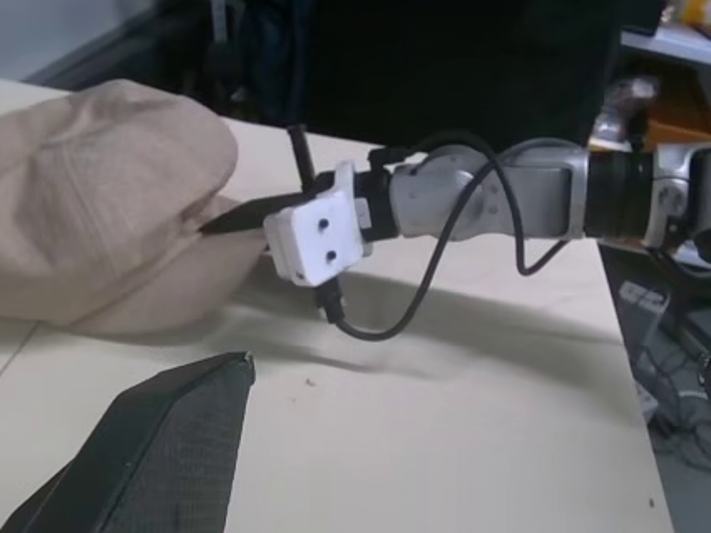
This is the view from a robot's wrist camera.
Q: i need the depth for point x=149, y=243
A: 44.2 cm from the camera.
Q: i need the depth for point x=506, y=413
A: 41.3 cm from the camera.
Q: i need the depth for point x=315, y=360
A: 43.8 cm from the camera.
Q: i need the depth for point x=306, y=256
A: 39.8 cm from the camera.
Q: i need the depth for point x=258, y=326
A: 45.9 cm from the camera.
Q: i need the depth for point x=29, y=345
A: 43.5 cm from the camera.
